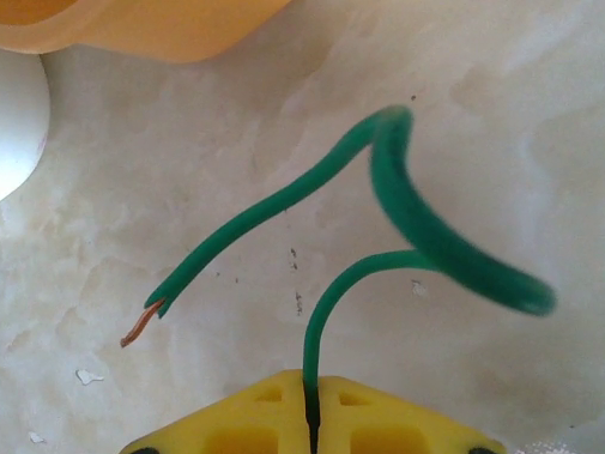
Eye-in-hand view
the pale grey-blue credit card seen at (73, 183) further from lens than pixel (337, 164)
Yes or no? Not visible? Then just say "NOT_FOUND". NOT_FOUND
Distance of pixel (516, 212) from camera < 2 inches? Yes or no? No.
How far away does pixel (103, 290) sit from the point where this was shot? 7.8 inches.
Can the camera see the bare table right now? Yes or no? Yes.
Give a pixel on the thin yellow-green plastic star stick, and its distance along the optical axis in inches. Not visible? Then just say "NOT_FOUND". NOT_FOUND
